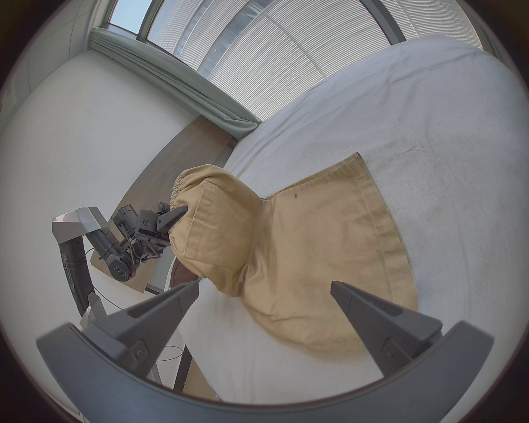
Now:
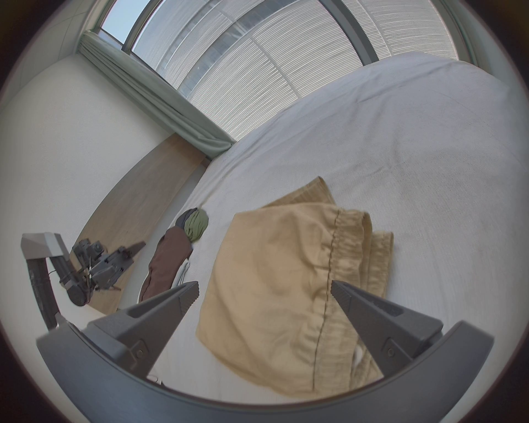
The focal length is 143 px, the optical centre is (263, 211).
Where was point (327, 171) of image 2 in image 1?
[363, 147]
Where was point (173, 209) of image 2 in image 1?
hidden
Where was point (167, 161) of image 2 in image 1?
[194, 143]
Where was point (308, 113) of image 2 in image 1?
[339, 91]
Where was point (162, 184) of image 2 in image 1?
[191, 165]
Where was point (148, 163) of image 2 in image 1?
[176, 146]
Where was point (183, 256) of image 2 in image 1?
hidden
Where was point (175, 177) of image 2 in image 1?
[203, 158]
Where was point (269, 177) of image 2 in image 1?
[303, 154]
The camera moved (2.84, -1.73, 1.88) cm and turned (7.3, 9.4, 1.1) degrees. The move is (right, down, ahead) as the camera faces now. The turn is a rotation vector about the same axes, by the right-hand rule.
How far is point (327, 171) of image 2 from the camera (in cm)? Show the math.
Match in image 1: (363, 147)
Lens distortion: too large to triangulate
Depth by eye ≈ 23.6 cm
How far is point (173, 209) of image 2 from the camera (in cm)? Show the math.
Match in image 1: hidden, so can't triangulate
Depth by eye ≈ 96.6 cm
